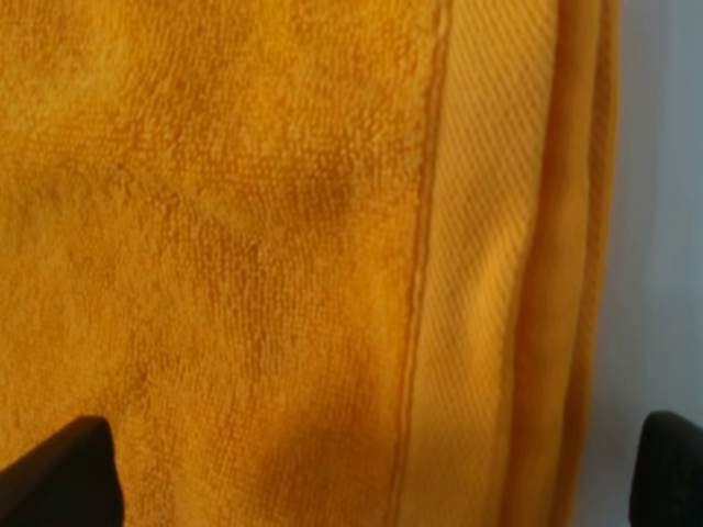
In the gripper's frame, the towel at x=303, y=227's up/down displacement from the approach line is 3.2 centimeters up.
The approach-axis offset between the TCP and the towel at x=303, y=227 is 2.1 centimeters.
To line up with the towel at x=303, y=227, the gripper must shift left.
